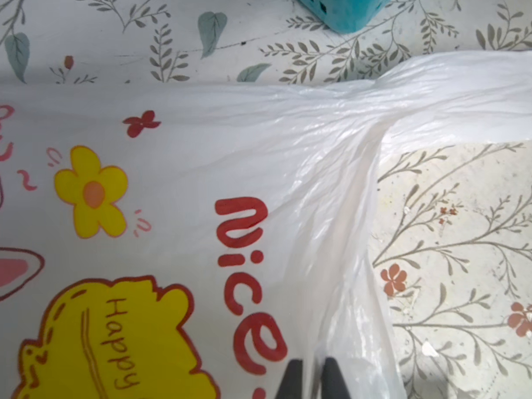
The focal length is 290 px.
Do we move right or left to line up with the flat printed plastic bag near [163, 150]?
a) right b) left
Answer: b
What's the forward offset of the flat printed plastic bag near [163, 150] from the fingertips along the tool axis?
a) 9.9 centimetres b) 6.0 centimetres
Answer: a
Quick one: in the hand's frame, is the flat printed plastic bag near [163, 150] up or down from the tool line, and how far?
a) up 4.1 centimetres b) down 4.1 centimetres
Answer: a
